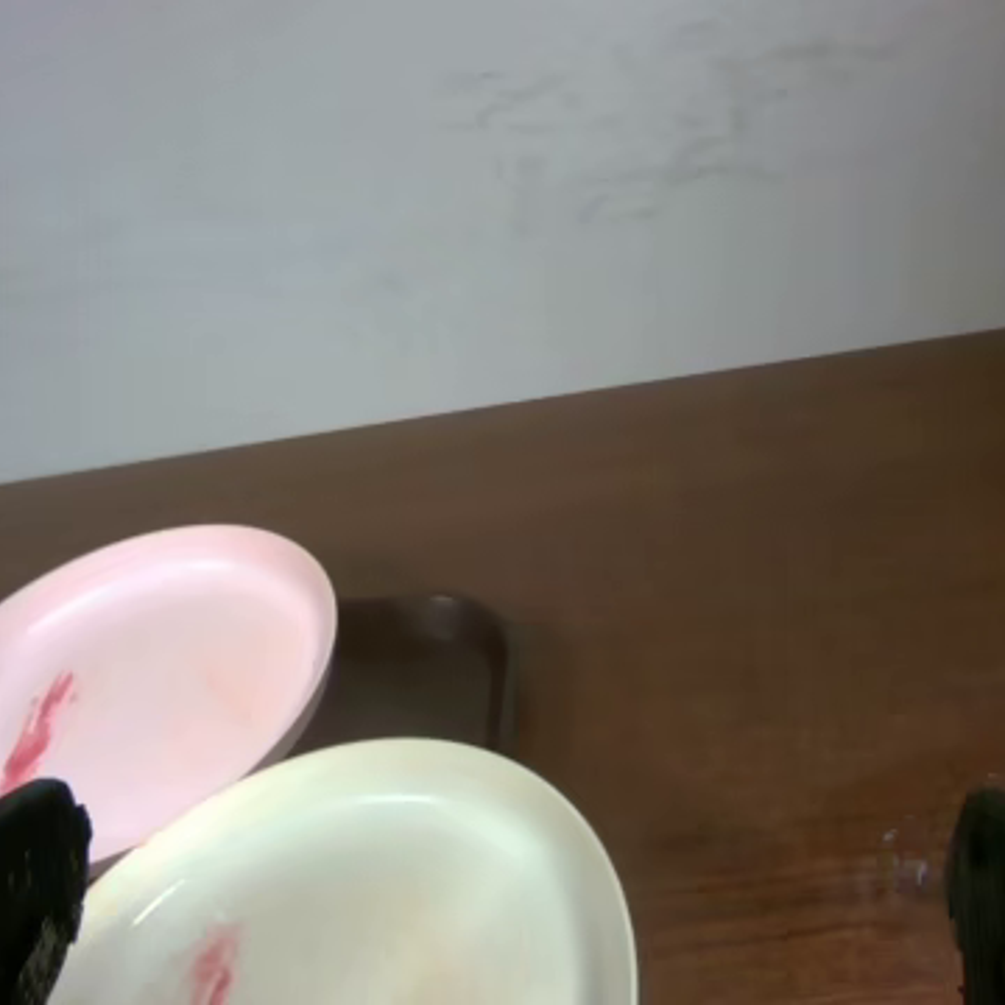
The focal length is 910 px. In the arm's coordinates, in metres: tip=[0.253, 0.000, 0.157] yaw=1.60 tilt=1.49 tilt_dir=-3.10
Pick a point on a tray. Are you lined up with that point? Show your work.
Tray: at (417, 674)
Going straight down, the gripper lands: below the picture
Gap right in the picture ≈ -0.071 m
Gap up in the picture ≈ 0.238 m
Picture right, in the arm's axes = (cos(yaw), sin(yaw)) = (cos(1.60), sin(1.60)) = (-0.029, 1.000)
Picture up, in the arm's axes = (-sin(yaw), cos(yaw)) = (-1.000, -0.029)
Move = gap right × picture right + gap up × picture up = -0.071 × (-0.029, 1.000) + 0.238 × (-1.000, -0.029) = (-0.236, -0.078) m
Target = tip + move = (0.253, 0.000) + (-0.236, -0.078) = (0.017, -0.078) m
Length of the move = √((-0.236)² + (-0.078)²) = 0.249 m
Lined up (within 0.02 m)? 0.249 ≥ 0.02, so no
